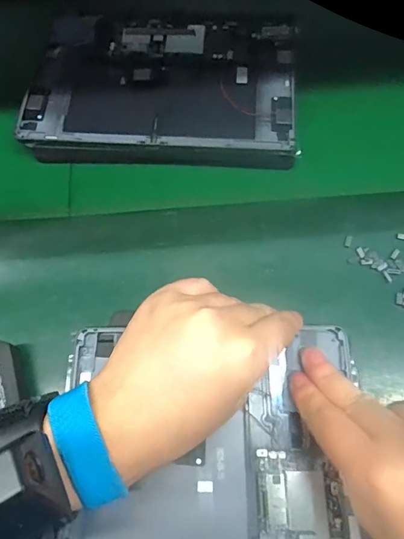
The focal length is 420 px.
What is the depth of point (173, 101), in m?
0.403
